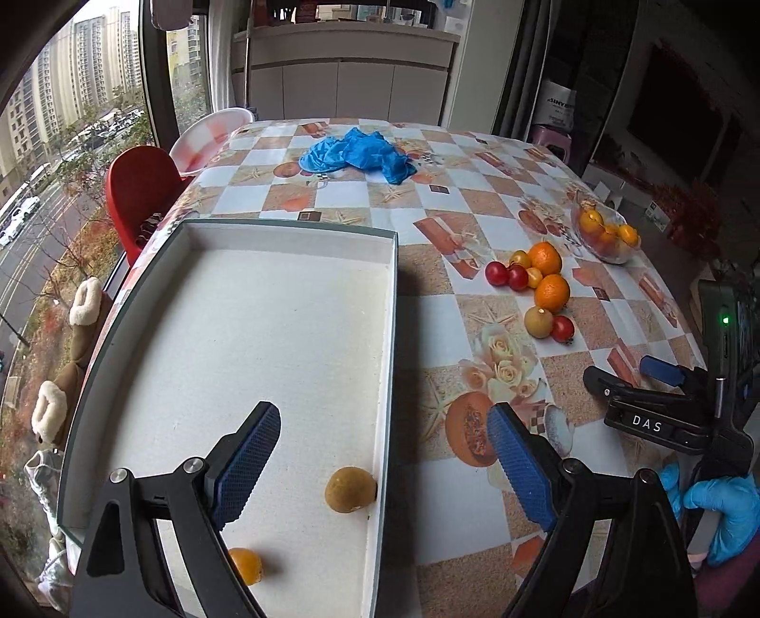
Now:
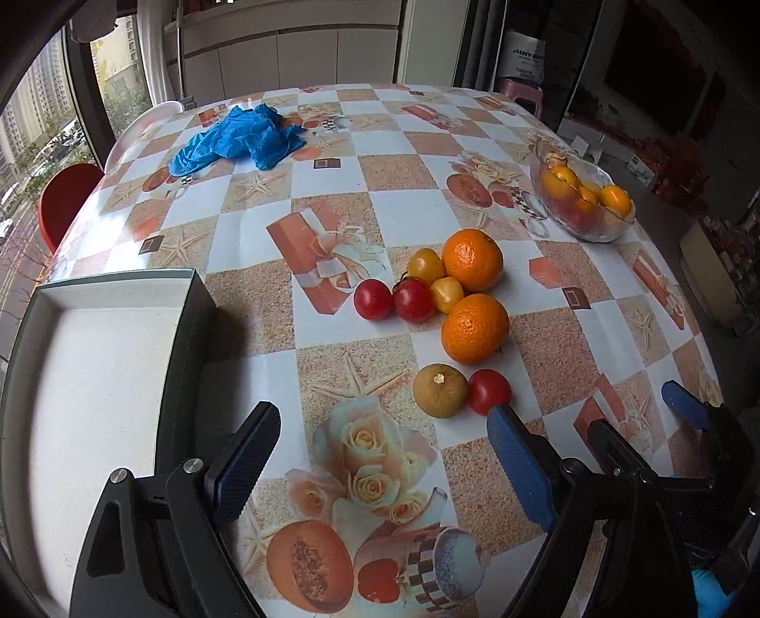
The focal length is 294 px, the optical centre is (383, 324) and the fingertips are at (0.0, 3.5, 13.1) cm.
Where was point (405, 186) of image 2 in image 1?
[494, 214]
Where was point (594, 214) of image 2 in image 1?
[612, 243]
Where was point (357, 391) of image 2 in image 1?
[493, 321]
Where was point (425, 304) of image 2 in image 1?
[524, 279]
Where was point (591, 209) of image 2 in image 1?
[611, 239]
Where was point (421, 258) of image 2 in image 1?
[517, 255]
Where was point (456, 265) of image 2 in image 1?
[539, 261]
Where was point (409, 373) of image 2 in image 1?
[517, 315]
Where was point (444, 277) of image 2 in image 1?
[531, 267]
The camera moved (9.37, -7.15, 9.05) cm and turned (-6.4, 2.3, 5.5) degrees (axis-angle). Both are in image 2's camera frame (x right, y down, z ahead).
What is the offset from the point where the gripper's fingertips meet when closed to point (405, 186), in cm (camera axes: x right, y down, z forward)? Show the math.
Match in image 1: (494, 214)
Lens distortion: too large to triangulate
Estimated depth ≈ 23.2 cm
Right of the camera ≈ 1.9 cm
Down from the camera ≈ -11.9 cm
From the fingertips = (right, down, depth) - fingertips = (1.9, -11.9, 23.2) - (0.0, 3.5, 13.1) = (1.9, -15.4, 10.1) cm
Between the fingers? no
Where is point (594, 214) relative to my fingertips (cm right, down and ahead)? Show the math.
Match in image 1: (612, 243)
Lens distortion: too large to triangulate
Estimated depth ≈ 18.6 cm
Right of the camera ≈ 17.7 cm
Down from the camera ≈ -9.3 cm
From the fingertips = (right, down, depth) - fingertips = (17.7, -9.3, 18.6) - (0.0, 3.5, 13.1) = (17.7, -12.8, 5.5) cm
Between the fingers? no
